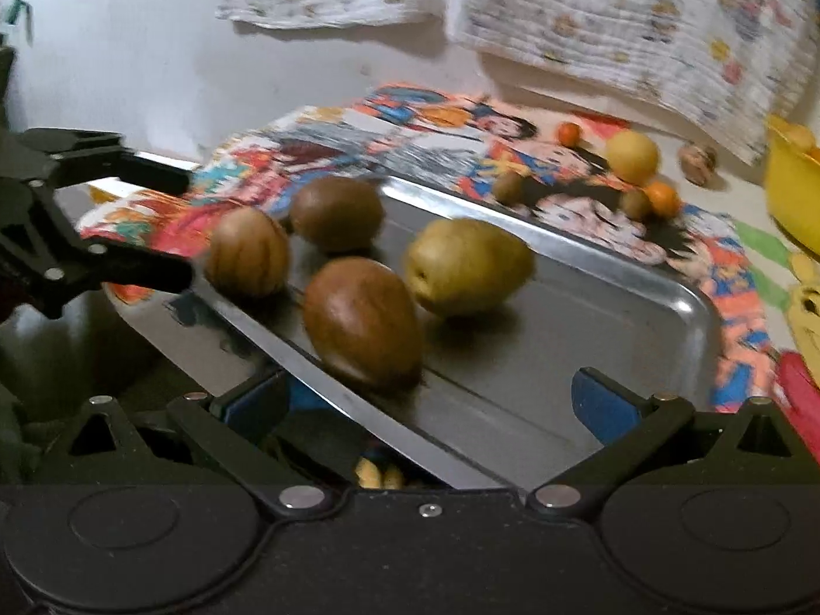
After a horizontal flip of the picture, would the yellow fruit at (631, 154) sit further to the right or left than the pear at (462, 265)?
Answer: left
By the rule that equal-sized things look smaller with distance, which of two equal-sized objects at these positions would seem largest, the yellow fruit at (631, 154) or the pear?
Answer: the pear
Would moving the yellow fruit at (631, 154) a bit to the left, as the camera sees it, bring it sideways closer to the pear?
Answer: yes
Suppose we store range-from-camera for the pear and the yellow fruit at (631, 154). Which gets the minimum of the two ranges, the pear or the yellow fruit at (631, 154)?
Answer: the pear
